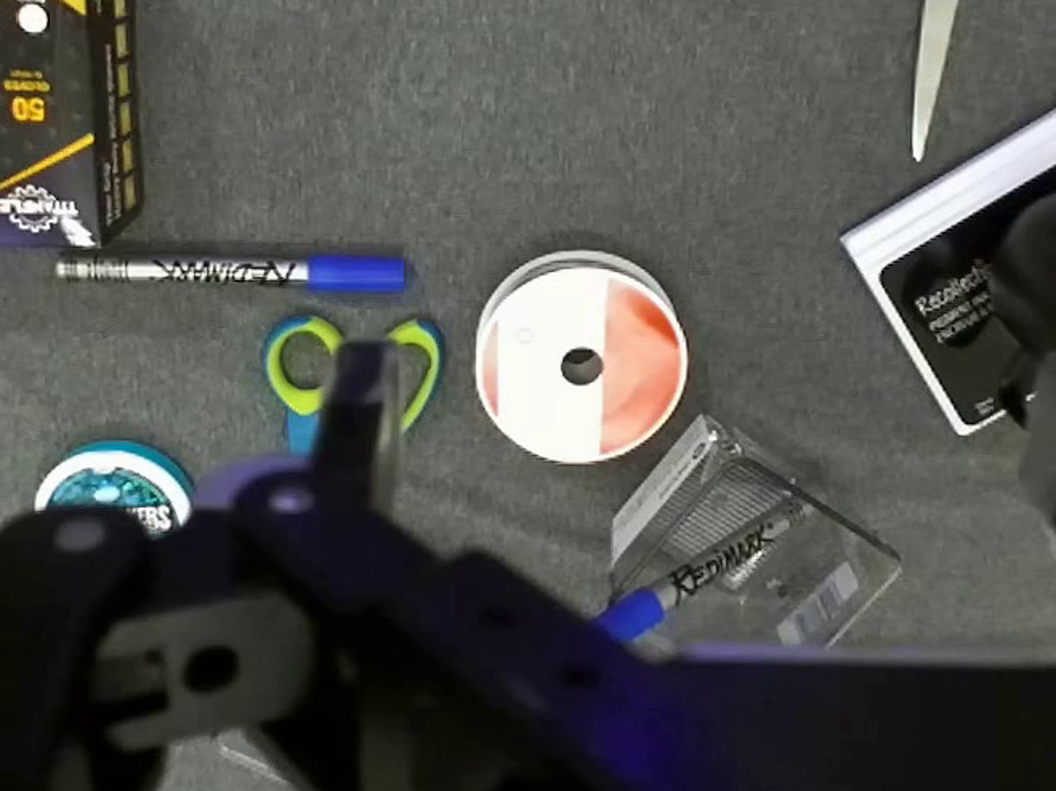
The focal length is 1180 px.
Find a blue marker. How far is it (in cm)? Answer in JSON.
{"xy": [324, 273], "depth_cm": 55.2}
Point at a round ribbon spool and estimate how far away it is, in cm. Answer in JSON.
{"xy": [580, 337], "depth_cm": 55.6}
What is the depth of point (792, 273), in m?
0.573
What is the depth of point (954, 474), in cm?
61.3
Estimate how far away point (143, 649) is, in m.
0.106
